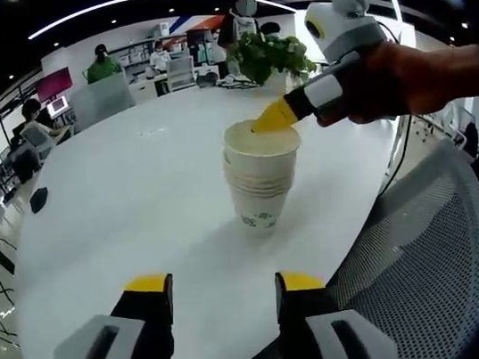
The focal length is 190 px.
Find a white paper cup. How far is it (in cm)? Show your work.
Position in the image: (245, 144)
Edge pixels: (224, 142), (295, 157)
Span in pixels = sqrt((295 - 224)^2 + (157 - 142)^2) = 73 px
Physical span ≈ 6.9 cm
Distance = focal length * physical span / span in pixels = 190 * 6.9 / 73 = 18.0 cm
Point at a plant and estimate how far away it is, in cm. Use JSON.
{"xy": [259, 55], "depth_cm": 59.4}
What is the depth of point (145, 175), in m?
0.374
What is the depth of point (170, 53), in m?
3.716
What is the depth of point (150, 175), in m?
0.372
